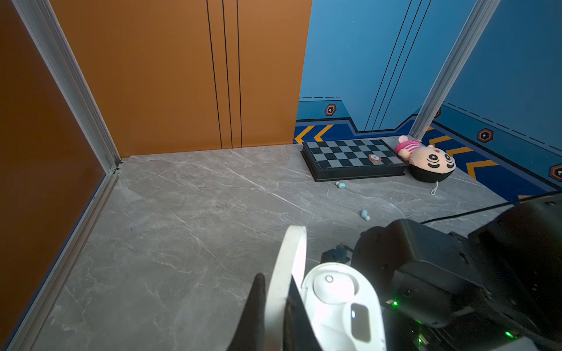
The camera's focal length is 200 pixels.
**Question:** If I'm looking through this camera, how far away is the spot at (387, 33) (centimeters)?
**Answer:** 63.5 centimeters

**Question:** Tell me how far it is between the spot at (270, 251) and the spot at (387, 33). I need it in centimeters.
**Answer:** 72.1 centimeters

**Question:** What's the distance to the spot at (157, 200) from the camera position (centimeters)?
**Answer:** 49.5 centimeters

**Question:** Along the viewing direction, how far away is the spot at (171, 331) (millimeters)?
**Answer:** 305 millimeters

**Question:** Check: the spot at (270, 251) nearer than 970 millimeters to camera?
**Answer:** yes

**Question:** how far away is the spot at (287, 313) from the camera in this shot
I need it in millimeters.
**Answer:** 68 millimeters

